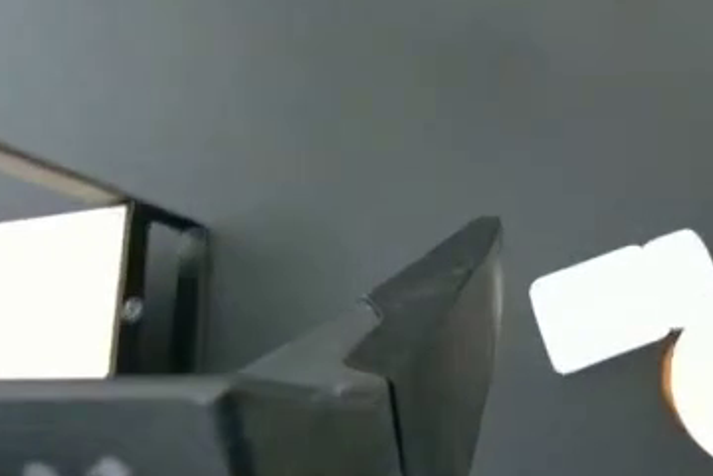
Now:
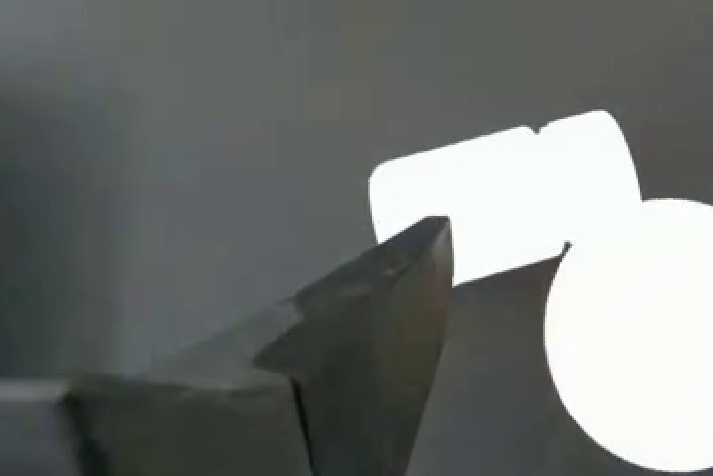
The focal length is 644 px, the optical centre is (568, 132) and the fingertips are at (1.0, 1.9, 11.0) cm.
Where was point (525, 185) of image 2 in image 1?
[642, 289]
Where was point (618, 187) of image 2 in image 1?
[705, 287]
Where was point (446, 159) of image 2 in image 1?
[581, 274]
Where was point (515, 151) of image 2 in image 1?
[629, 265]
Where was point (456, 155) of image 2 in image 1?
[588, 270]
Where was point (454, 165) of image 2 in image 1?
[588, 278]
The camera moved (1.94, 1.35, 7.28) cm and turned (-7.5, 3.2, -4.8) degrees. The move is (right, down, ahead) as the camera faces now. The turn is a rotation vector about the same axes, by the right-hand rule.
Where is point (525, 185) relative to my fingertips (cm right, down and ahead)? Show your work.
Match in image 1: (642, 289)
Lens distortion: small
Corrected for the turn = (642, 289) rotated by (7.5, -3.2, 4.8) degrees = (595, 206)
Disparity in x = 595 - 525 = 70 px
Pixels from centre = 595 - 568 = 27 px
Depth = (focal length · move right - pixels from centre · move ahead) / disparity = (644 · 1.94 - 27 · 7.28) / 70 = (1249.36 - 196.56) / 70 = 1052.8 / 70 = 15.0 cm
Right of the camera = (x - centre x) · depth / focal length = (525 - 568) · 15.0 / 644 = -1.0 cm
Down from the camera = (y - centre y) · depth / focal length = (185 - 132) · 15.0 / 644 = 1.2 cm
From the fingertips = (right, down, depth) - fingertips = (-1.0, 1.2, 15.0) - (1.0, 1.9, 11.0) = (-2.0, -0.7, 4.0) cm
Between the fingers? no
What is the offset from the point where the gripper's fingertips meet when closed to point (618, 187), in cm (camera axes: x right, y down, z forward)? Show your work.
Match in image 1: (705, 287)
Lens distortion: small
Corrected for the turn = (705, 287) rotated by (7.5, -3.2, 4.8) degrees = (656, 208)
Disparity in x = 656 - 618 = 38 px
Pixels from centre = 656 - 568 = 88 px
Depth = (focal length · move right - pixels from centre · move ahead) / disparity = (644 · 1.94 - 88 · 7.28) / 38 = (1249.36 - 640.64) / 38 = 608.72 / 38 = 16.0 cm
Right of the camera = (x - centre x) · depth / focal length = (618 - 568) · 16.0 / 644 = 1.2 cm
Down from the camera = (y - centre y) · depth / focal length = (187 - 132) · 16.0 / 644 = 1.4 cm
From the fingertips = (right, down, depth) - fingertips = (1.2, 1.4, 16.0) - (1.0, 1.9, 11.0) = (0.2, -0.5, 5.0) cm
Between the fingers? no
